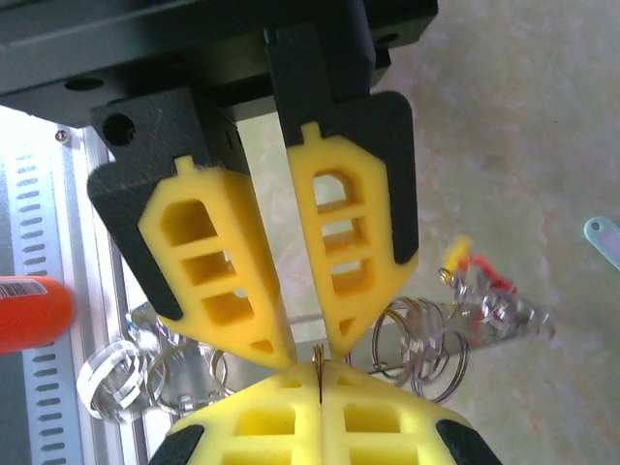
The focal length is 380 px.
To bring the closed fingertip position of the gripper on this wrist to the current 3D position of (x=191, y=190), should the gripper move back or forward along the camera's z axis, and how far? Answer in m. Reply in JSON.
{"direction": "back", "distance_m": 0.017}

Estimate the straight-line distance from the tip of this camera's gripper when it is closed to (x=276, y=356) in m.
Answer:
0.013

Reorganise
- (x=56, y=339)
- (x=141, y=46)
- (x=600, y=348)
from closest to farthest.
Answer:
(x=141, y=46) → (x=600, y=348) → (x=56, y=339)

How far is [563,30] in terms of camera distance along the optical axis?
0.950 ft

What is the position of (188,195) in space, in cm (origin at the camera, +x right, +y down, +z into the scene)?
(-2.5, -0.8, 7.7)

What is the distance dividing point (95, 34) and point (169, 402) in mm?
271

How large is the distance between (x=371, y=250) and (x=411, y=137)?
2.7 cm

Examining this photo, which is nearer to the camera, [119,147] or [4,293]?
[119,147]

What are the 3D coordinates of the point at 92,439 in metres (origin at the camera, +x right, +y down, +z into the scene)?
(-0.165, 0.155, 0.280)

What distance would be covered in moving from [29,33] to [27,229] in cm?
30.0

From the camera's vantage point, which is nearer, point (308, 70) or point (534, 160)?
point (308, 70)

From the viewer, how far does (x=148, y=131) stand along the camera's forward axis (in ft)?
0.240

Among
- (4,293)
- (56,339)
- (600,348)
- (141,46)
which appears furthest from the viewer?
(56,339)

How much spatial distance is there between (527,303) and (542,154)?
0.111m

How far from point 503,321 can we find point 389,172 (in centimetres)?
23.5

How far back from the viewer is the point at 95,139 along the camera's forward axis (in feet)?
1.004

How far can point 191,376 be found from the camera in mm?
273

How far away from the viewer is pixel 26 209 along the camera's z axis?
30.4 centimetres

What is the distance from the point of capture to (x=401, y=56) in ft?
0.972

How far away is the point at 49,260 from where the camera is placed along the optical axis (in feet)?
0.975

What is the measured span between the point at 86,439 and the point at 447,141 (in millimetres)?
352

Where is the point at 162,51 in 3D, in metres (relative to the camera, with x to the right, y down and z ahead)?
(-0.027, -0.032, 0.066)

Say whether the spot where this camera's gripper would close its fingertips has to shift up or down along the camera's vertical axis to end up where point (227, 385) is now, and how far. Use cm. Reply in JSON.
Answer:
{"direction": "down", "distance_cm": 7.5}

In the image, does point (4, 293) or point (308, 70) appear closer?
point (308, 70)

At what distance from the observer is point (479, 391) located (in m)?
0.264

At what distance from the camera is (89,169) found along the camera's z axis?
0.303m

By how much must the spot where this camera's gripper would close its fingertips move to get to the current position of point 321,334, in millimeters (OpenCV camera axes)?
(4, 38, 184)
